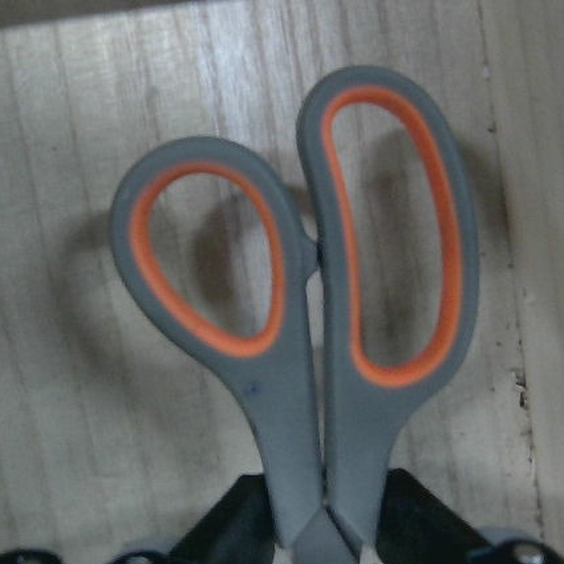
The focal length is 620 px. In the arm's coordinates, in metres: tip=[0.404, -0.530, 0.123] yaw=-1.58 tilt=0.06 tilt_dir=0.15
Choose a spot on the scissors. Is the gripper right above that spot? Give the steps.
Scissors: at (323, 498)
Going straight down, the gripper lands at: (320, 498)
Offset right in the image ~ -0.001 m
Offset up in the image ~ 0.014 m
Image right, in the arm's axes = (cos(yaw), sin(yaw)) = (cos(-1.58), sin(-1.58)) = (-0.009, -1.000)
Image up, in the arm's axes = (-sin(yaw), cos(yaw)) = (1.000, -0.009)
Move = offset right * image right + offset up * image up = -0.001 * (-0.009, -1.000) + 0.014 * (1.000, -0.009) = (0.014, 0.001) m
Goal = tip + move = (0.404, -0.530) + (0.014, 0.001) = (0.418, -0.529) m
Distance to move = sqrt(0.014**2 + 0.001**2) = 0.014 m
Lined up (within 0.02 m)? 0.014 < 0.02, so yes
